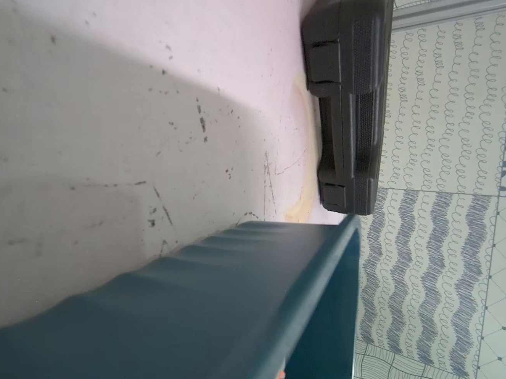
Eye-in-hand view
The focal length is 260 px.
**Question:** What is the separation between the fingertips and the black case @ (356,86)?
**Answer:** I estimate 0.224 metres.

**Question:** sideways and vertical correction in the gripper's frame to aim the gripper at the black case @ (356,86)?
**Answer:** The gripper should go 0.117 metres right and 0.062 metres up.

